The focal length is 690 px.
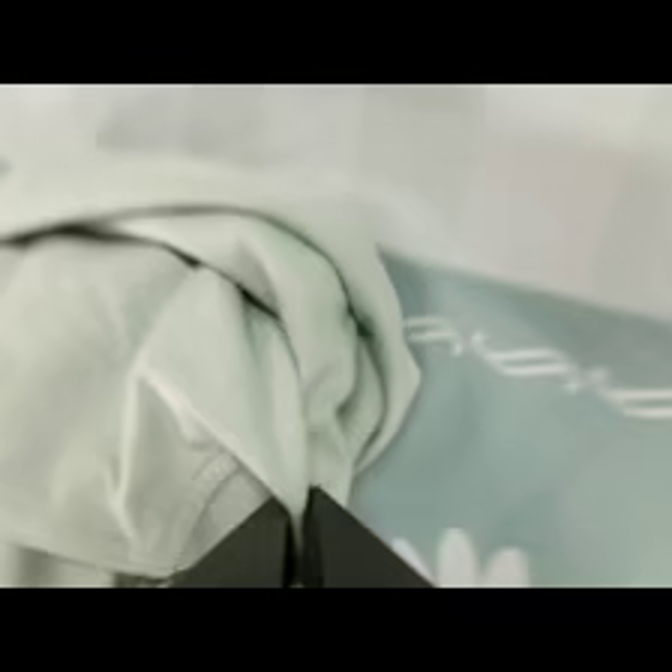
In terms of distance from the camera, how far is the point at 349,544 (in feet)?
0.498

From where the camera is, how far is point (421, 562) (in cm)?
22.7

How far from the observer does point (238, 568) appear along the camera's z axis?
0.138 m

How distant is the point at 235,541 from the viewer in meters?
0.152
